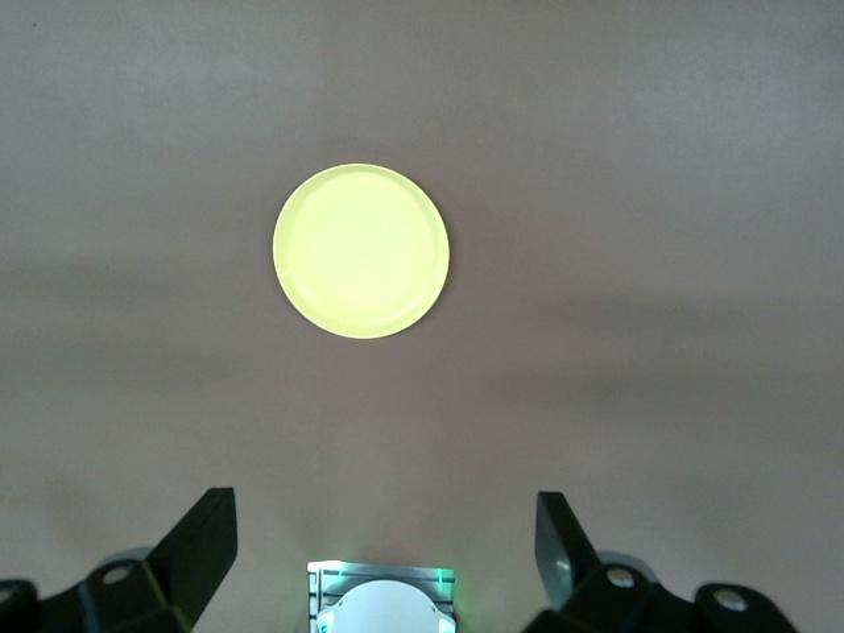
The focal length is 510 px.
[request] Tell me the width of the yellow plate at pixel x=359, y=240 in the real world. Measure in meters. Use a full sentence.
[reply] The yellow plate at pixel x=359, y=240 is roughly 0.186m across.
